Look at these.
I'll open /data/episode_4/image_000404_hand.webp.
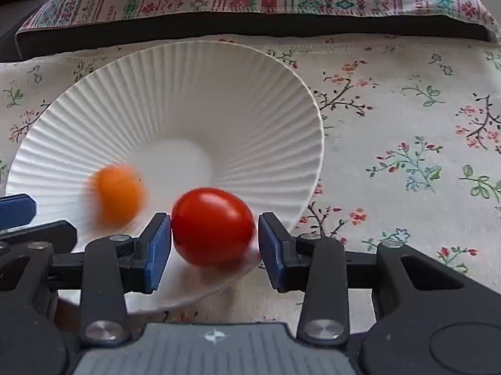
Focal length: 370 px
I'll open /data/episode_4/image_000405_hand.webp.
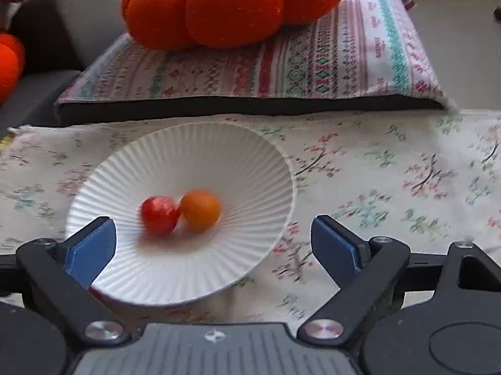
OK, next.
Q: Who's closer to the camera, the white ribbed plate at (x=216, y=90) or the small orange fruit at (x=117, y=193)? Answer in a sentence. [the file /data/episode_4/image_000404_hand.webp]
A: The small orange fruit is the nearer one.
